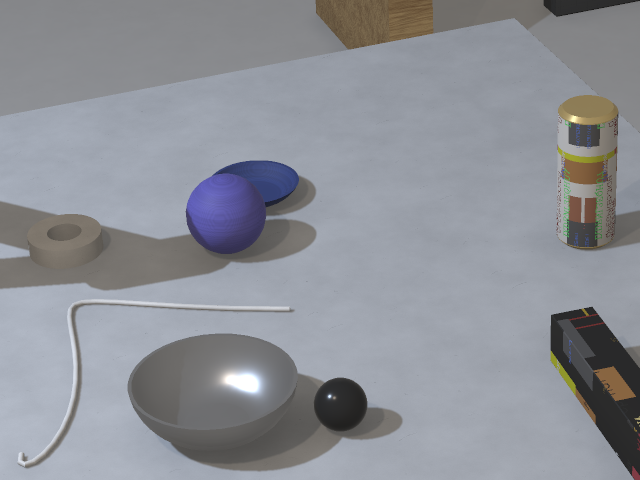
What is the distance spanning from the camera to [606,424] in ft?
5.134

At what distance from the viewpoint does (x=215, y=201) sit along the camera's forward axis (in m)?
1.806

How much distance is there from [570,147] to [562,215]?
0.240 ft

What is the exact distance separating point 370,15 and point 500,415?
6.927 ft

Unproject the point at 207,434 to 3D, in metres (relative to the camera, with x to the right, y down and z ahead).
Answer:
(-0.086, 0.149, 1.538)

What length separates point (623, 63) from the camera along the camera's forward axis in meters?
3.719

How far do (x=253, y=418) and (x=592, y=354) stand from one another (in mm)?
276

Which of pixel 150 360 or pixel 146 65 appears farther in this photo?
pixel 146 65

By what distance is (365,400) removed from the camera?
1.588m

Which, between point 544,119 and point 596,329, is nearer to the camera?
point 596,329

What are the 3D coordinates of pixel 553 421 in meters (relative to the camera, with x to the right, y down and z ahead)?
(0.186, 0.144, 1.598)

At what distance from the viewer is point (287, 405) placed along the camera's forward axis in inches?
61.82

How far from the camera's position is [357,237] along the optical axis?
1.864m

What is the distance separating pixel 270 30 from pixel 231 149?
1922 mm

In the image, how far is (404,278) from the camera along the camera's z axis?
179.7cm

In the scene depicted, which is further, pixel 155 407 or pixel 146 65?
pixel 146 65

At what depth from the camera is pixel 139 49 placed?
3.879 meters

